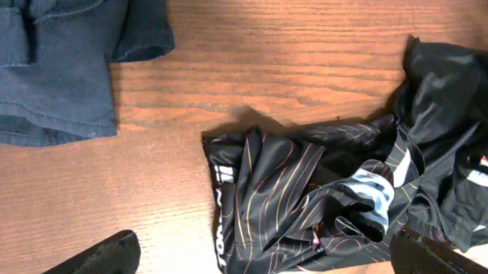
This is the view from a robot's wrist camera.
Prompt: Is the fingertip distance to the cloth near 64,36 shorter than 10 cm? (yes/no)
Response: No.

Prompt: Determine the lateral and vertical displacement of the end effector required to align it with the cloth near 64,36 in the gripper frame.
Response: 16.4 cm to the left, then 6.0 cm up.

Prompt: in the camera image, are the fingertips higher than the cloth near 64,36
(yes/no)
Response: No.

